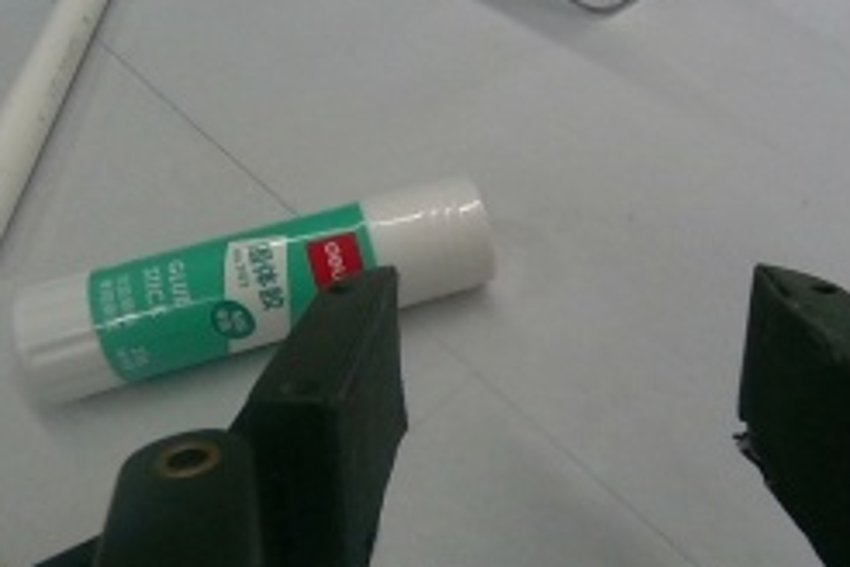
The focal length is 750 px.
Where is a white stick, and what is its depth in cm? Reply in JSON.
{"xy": [36, 91], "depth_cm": 21.0}
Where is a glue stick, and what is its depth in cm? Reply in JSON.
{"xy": [250, 288], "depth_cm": 15.2}
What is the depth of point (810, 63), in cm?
23.3
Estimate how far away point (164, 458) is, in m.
0.067
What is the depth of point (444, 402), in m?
0.162
